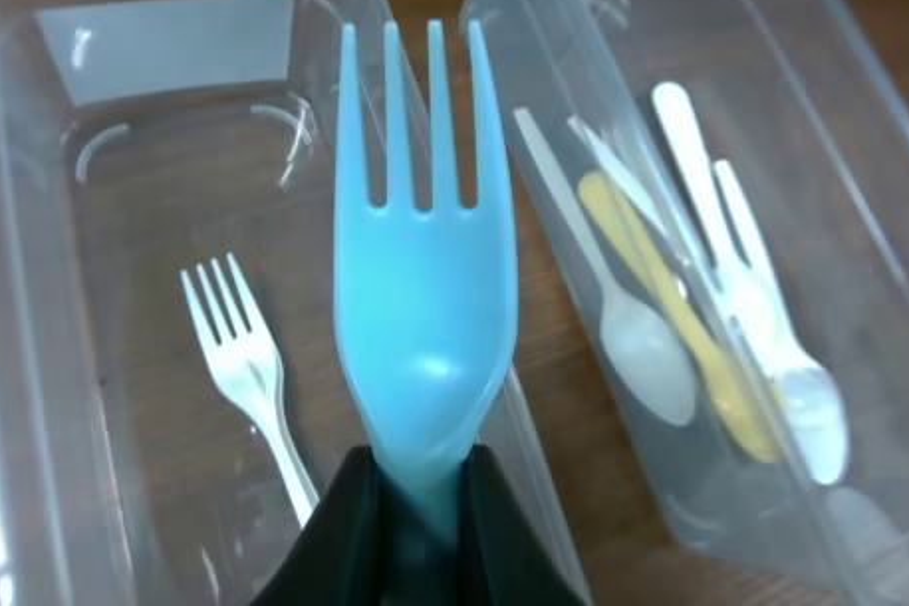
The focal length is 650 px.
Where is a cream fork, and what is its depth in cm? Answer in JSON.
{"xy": [241, 354], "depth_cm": 26.0}
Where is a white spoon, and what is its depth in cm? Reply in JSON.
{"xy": [810, 396], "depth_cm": 31.3}
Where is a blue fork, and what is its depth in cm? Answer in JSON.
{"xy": [427, 261], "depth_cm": 9.2}
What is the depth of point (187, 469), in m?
0.242
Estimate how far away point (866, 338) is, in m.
0.322
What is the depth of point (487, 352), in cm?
9.0
